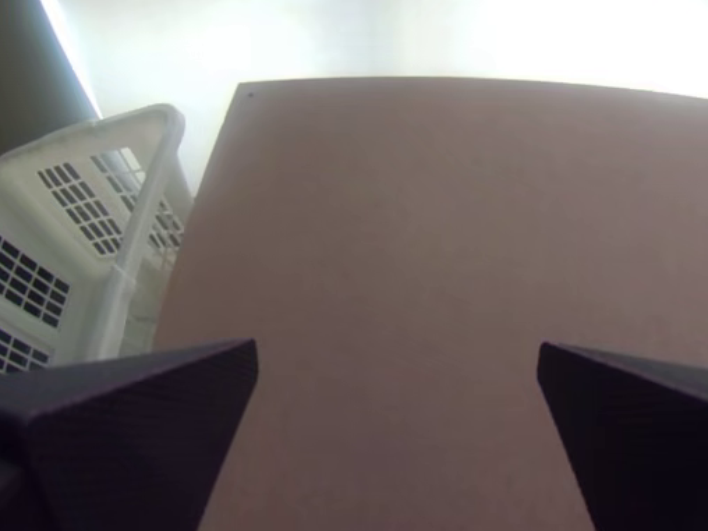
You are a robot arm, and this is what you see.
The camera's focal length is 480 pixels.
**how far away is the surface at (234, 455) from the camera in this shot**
In this image, the depth of the surface at (234, 455) is roughly 33.5 centimetres.

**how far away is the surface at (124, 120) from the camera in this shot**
In this image, the depth of the surface at (124, 120) is roughly 51.5 centimetres.

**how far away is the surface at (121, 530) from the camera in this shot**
In this image, the depth of the surface at (121, 530) is roughly 5.9 centimetres.

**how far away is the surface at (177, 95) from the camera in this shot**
In this image, the depth of the surface at (177, 95) is roughly 76.1 centimetres.

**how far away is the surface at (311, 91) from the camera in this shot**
In this image, the depth of the surface at (311, 91) is roughly 53.6 centimetres.

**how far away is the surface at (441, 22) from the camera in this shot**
In this image, the depth of the surface at (441, 22) is roughly 61.9 centimetres.

